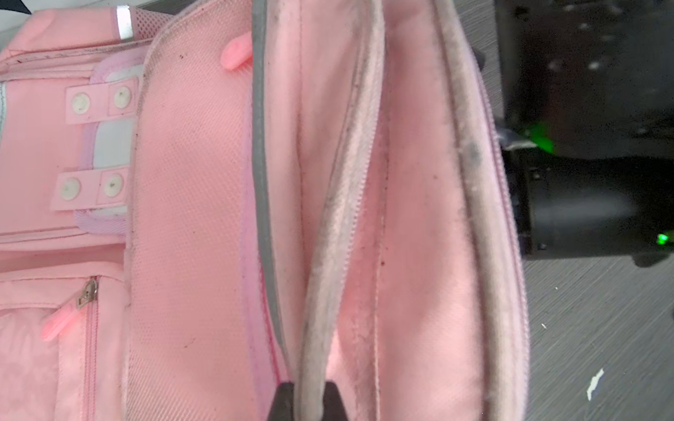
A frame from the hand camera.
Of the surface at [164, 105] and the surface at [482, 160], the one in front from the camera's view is the surface at [482, 160].
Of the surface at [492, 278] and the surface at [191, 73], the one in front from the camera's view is the surface at [492, 278].
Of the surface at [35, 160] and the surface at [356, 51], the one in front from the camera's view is the surface at [356, 51].
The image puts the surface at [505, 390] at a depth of 9cm.
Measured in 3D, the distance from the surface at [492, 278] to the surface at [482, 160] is 3cm.
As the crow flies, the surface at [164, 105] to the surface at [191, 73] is 2cm.
